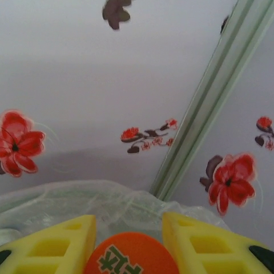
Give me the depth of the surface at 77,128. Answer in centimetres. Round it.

about 32 cm

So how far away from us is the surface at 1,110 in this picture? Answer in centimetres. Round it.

about 26 cm

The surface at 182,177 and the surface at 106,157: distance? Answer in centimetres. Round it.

about 16 cm

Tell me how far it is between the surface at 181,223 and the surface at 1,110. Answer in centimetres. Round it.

about 26 cm

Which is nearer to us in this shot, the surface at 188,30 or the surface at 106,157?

the surface at 188,30

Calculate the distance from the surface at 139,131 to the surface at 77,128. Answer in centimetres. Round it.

about 10 cm

